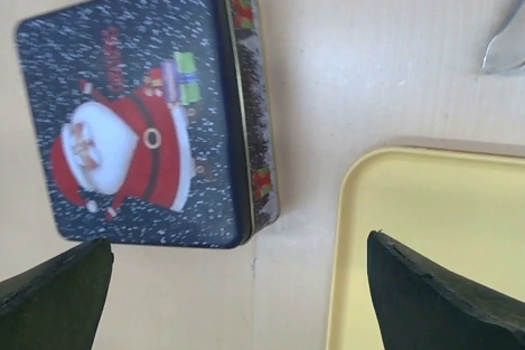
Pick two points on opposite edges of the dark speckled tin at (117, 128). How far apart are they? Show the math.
Actual span ≈ 17.2 cm
Endpoints: (38, 145), (266, 99)
Apparent span = √((266 − 38)² + (145 − 99)²) = 233 px
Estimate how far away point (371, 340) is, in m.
0.310
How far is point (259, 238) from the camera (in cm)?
33.9
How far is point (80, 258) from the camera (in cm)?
12.3
